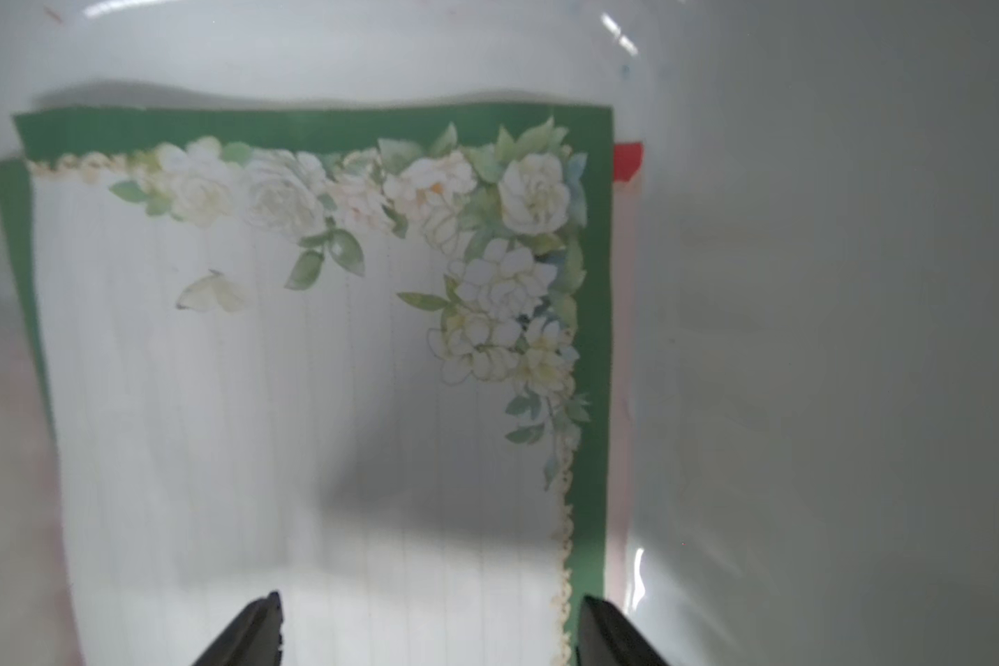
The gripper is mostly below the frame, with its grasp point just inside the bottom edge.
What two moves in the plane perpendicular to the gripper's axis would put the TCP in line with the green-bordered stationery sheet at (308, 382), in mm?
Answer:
left by 29, then up by 36
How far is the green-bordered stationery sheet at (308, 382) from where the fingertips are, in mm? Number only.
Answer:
55
